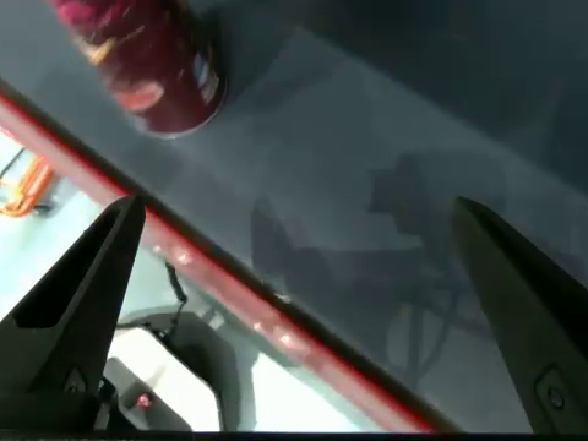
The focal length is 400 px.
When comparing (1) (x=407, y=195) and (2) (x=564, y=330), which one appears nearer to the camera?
(2) (x=564, y=330)

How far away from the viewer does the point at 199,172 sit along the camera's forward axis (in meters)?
0.251

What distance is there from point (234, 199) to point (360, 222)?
77 mm

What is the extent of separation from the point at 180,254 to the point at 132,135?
0.295 ft

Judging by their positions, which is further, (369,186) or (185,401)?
(185,401)

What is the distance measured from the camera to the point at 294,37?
0.865 ft

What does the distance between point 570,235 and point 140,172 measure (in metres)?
0.261

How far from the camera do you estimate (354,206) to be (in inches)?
9.45

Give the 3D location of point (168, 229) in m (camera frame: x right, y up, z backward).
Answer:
(-0.078, -0.006, -0.244)

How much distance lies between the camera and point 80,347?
0.080 metres

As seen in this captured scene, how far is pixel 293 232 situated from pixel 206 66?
107 mm

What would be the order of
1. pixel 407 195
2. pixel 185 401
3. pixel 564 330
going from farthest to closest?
pixel 185 401, pixel 407 195, pixel 564 330

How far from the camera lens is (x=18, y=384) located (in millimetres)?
63

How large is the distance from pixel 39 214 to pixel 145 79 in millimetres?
1188

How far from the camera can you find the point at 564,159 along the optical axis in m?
0.242

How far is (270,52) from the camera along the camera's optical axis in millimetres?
263

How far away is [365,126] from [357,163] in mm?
25

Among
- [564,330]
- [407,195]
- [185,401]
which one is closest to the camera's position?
[564,330]

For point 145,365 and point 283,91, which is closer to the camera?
point 283,91

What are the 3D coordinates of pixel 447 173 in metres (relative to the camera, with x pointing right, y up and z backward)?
(0.091, 0.028, -0.242)

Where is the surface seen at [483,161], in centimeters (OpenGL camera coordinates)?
(11.2, 3.5, -24.3)

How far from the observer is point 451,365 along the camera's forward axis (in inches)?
8.70

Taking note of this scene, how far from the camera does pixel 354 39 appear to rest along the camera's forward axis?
261 millimetres
